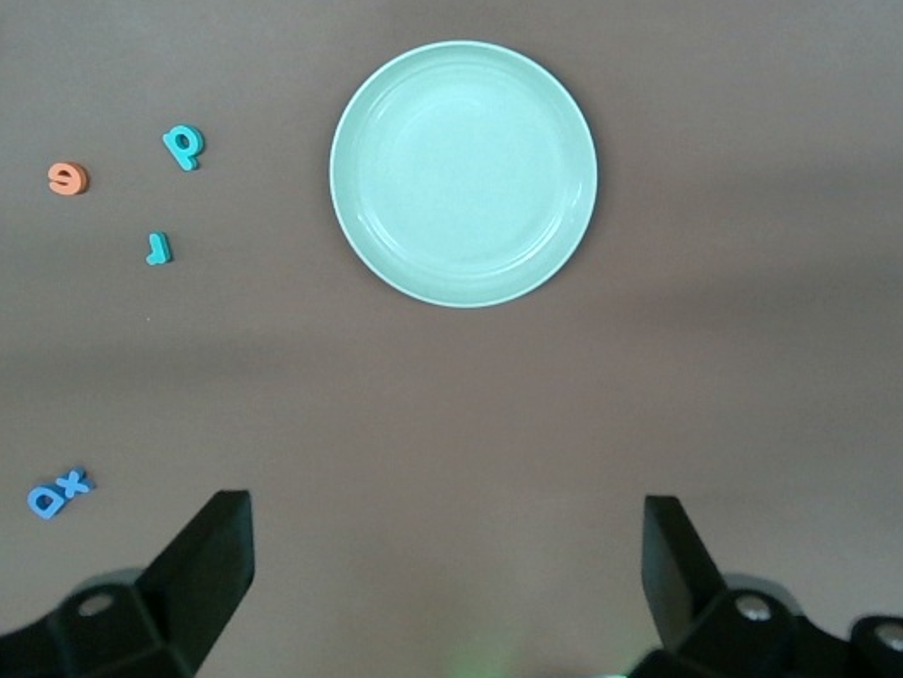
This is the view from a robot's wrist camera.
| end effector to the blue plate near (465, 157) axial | 36.0 cm |
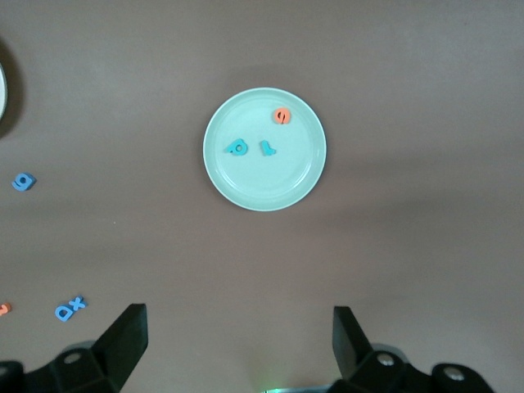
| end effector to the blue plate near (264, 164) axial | 38.3 cm |
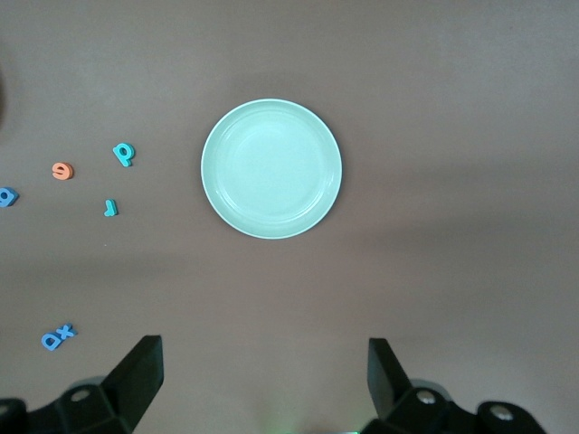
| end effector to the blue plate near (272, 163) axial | 36.0 cm |
